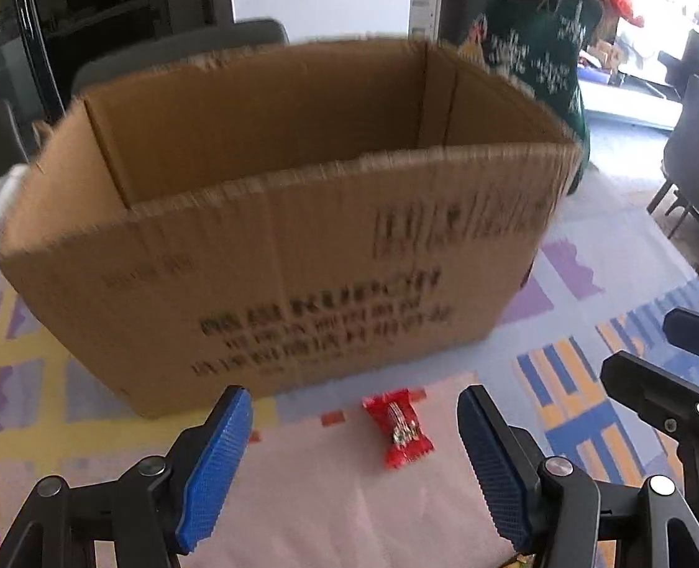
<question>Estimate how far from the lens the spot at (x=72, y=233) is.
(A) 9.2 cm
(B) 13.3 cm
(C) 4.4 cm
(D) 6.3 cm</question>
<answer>(A)</answer>
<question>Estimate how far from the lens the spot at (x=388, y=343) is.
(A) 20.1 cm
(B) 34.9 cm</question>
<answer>(A)</answer>
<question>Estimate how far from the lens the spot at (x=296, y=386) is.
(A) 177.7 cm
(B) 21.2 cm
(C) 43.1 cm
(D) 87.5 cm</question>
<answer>(B)</answer>
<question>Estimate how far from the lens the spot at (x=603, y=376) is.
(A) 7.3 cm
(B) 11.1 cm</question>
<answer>(B)</answer>
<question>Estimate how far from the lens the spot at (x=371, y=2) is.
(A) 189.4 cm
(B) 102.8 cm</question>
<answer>(B)</answer>
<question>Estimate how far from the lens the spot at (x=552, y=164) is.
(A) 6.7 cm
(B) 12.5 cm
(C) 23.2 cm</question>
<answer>(B)</answer>
